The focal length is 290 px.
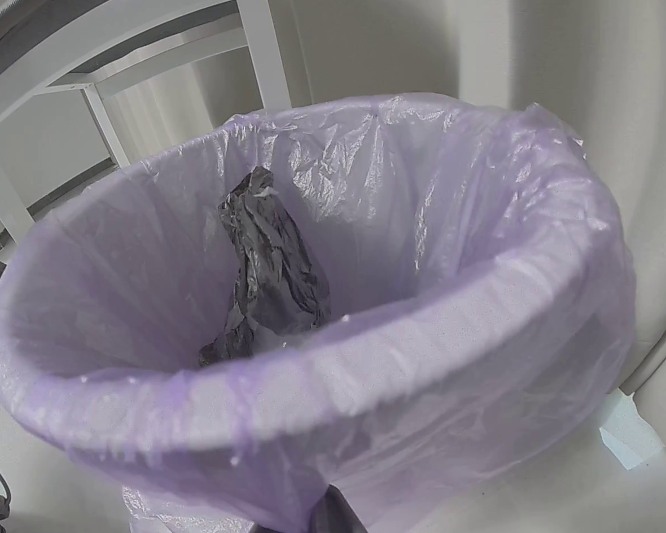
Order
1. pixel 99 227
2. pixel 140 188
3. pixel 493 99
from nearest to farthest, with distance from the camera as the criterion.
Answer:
pixel 99 227 → pixel 140 188 → pixel 493 99

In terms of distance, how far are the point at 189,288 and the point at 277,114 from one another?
0.136m

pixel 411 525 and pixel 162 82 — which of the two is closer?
pixel 411 525

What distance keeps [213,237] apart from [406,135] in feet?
0.465

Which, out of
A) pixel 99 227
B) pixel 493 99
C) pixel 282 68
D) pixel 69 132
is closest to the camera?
pixel 99 227

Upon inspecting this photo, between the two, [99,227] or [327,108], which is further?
[327,108]

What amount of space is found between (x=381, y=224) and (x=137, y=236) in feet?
0.513

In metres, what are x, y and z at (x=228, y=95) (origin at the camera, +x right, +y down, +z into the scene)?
(-0.216, -0.384, 0.594)

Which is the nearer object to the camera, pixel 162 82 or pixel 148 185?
pixel 148 185

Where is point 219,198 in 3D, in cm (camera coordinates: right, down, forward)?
(-7.9, -5.1, 20.1)

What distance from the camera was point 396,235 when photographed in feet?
0.640

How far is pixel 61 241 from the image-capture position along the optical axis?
112 millimetres

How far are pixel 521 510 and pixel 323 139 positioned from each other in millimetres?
324

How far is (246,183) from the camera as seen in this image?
0.652ft

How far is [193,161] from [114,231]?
0.074 meters

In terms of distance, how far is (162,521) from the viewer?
171mm

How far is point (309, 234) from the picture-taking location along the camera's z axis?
0.206 meters

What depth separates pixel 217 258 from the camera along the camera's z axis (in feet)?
0.665

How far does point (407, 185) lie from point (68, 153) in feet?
11.065

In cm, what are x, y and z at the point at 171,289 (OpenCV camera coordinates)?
(-10.7, 1.2, 17.6)

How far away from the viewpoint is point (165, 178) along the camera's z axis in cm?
18.0

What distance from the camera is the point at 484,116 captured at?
134 mm

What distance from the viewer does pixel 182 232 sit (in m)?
0.187
